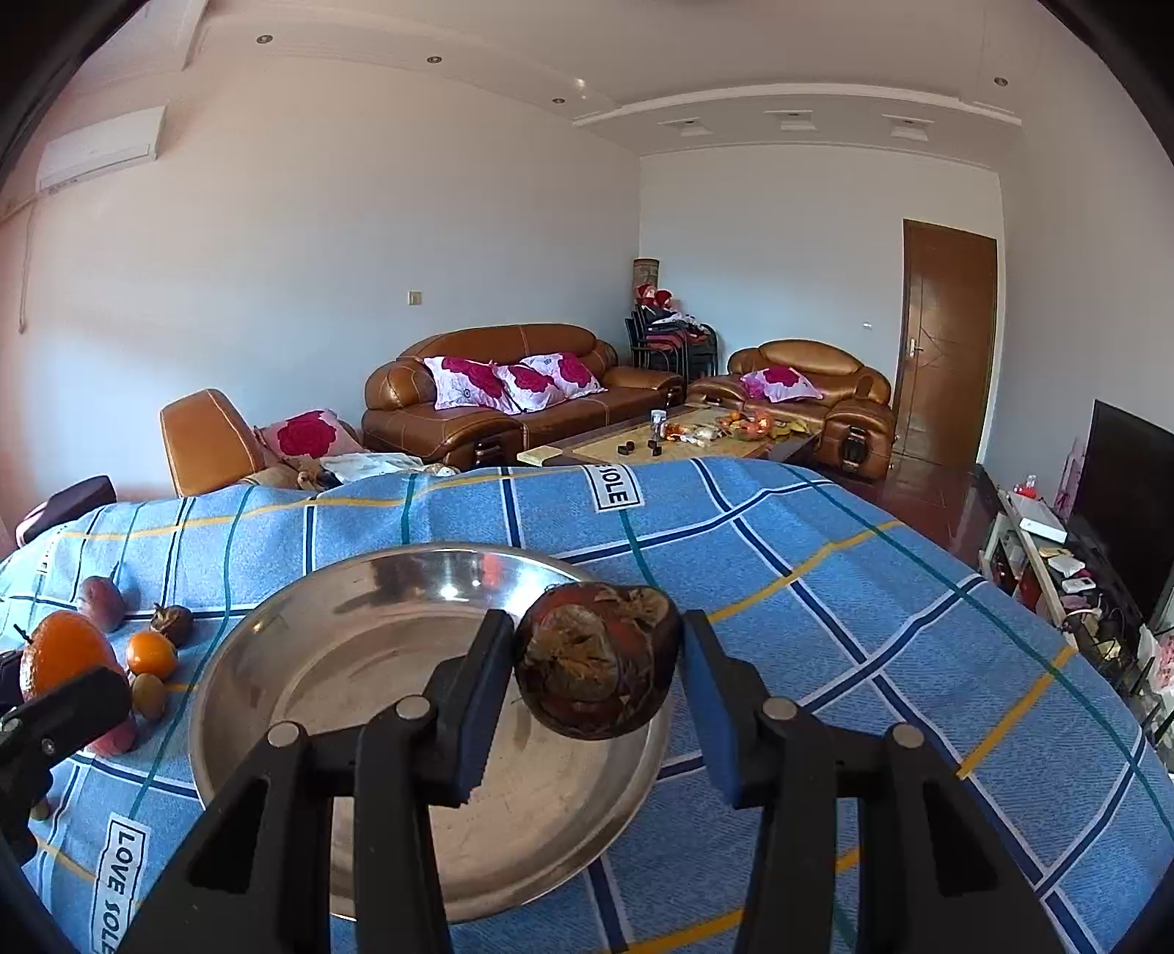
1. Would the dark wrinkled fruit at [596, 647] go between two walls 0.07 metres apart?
yes
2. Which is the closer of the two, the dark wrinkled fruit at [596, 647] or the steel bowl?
the dark wrinkled fruit
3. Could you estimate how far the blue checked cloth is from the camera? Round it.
0.21 metres
